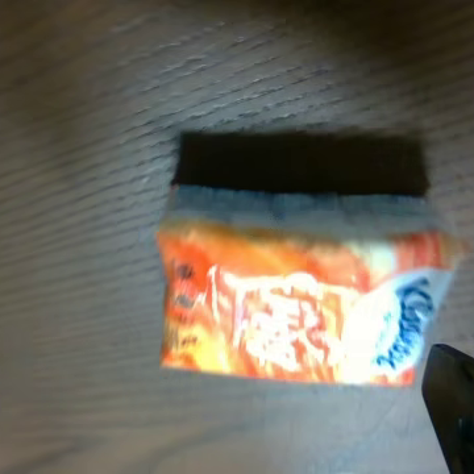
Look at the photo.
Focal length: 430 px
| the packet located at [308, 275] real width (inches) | 2.7 |
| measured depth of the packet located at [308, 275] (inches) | 3.9 |
